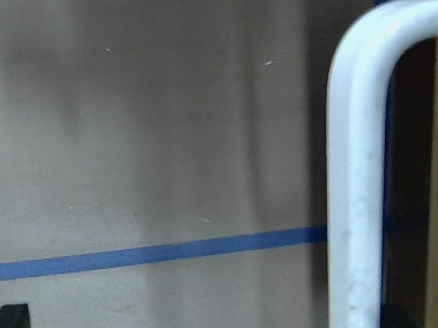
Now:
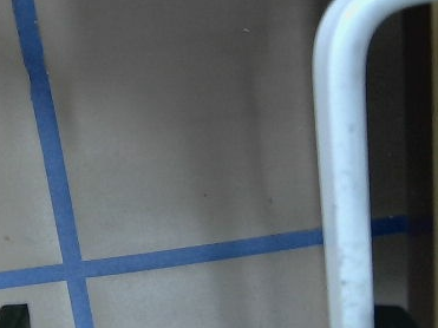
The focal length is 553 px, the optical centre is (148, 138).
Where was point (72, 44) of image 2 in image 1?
out of view
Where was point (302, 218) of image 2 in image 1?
[168, 233]
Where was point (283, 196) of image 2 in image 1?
[149, 211]
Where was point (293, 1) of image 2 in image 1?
[154, 24]
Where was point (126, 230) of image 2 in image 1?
out of view
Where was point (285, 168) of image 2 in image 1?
[149, 184]
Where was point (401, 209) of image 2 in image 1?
[264, 227]
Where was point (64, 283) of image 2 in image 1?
out of view
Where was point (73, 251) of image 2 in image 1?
out of view
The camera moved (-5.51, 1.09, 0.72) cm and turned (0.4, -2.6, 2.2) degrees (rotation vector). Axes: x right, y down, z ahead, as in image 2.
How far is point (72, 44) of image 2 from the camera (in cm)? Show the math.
In image 1: out of view, so can't triangulate
Depth: about 26.2 cm
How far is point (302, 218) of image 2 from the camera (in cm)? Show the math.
In image 1: (168, 233)
Lens distortion: small
Without the rotation = (168, 233) rotated by (-0.4, 2.6, -2.2) degrees = (197, 236)
Parallax in x = 197 - 302 = -105 px
Pixels from centre = 197 - 148 = 49 px
Depth = (focal length * move right - pixels from centre * move ahead) / parallax = (553 * (-5.51) - 49 * 0.72) / (-105) = (-3047.03 - 35.28) / (-105) = -3082.31 / (-105) = 29.4 cm
